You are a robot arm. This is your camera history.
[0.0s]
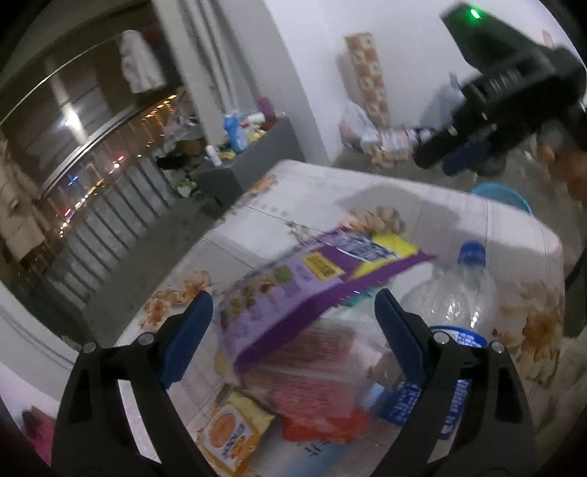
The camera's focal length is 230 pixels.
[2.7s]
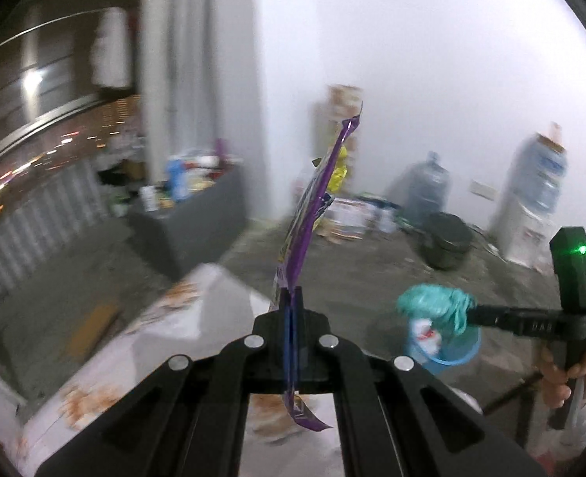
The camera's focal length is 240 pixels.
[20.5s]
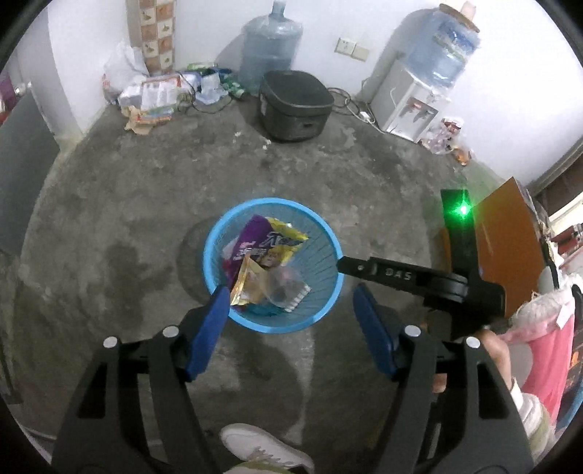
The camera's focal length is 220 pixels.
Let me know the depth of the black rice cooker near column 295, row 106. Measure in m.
0.636 meters.
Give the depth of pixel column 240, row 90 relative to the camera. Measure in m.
0.849 meters.
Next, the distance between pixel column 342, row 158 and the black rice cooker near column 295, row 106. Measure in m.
0.304 meters.
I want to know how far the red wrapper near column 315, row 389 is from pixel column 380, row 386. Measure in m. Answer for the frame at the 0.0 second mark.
0.050 meters.
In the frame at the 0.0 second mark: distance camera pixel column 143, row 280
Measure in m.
1.324 meters.
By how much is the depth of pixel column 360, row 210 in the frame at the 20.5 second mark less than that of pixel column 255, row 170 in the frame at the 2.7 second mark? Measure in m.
0.578 meters.
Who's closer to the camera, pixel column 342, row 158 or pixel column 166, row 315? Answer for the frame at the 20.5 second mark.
Pixel column 166, row 315.
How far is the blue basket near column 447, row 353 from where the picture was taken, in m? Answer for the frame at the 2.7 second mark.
0.683 meters.
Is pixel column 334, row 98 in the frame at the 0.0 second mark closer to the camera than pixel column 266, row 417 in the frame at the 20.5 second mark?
No.
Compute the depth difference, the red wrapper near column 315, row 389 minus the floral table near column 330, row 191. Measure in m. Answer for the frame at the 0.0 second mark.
-0.252 meters.
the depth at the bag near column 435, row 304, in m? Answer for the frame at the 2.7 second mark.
0.208 meters.
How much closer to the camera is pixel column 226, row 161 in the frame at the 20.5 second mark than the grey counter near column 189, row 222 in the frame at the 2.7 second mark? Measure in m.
0.239 meters.
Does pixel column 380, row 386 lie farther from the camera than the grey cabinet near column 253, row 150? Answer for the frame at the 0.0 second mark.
No.
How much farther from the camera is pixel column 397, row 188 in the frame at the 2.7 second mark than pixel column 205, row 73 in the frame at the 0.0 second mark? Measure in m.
0.525 meters.
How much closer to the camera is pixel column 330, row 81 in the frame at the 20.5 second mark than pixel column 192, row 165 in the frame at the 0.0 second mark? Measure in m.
0.429 meters.
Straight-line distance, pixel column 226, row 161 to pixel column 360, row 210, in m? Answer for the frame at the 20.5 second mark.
0.494 meters.
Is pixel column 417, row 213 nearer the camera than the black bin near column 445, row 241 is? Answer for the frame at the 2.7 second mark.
No.
